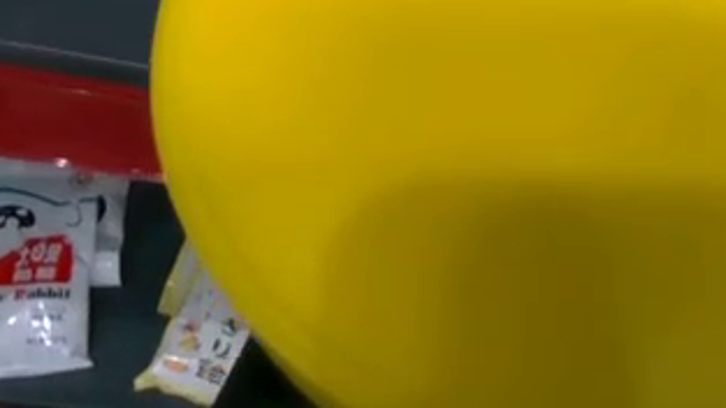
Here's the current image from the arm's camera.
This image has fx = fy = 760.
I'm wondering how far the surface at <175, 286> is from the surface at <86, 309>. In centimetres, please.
7.4
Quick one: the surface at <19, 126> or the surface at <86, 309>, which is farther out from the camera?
surface at <86, 309>
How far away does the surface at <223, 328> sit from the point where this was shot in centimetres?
67.6
